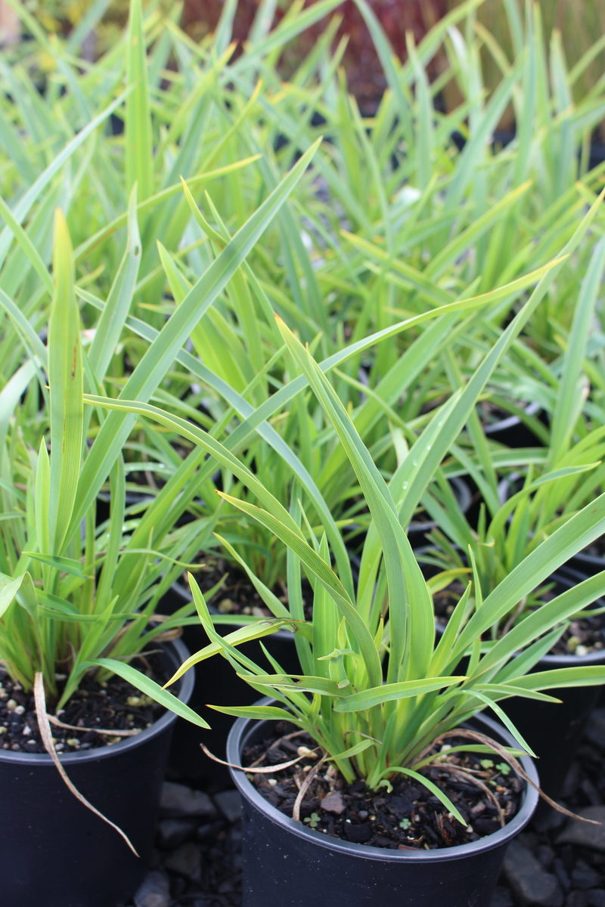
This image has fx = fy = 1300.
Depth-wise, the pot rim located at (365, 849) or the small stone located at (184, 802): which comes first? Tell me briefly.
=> Closer: the pot rim
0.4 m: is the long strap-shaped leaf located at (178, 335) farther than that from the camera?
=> yep
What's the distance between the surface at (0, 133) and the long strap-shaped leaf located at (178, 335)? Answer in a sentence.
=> My estimate is 0.430 m.
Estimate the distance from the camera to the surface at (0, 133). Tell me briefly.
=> 1.049 m from the camera.
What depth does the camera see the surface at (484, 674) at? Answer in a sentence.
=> The depth is 0.710 m.
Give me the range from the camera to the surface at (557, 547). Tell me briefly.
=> Maybe 0.668 m.
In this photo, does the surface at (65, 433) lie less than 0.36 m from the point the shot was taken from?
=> nope
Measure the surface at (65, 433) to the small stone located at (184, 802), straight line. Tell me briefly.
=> Close to 0.341 m.
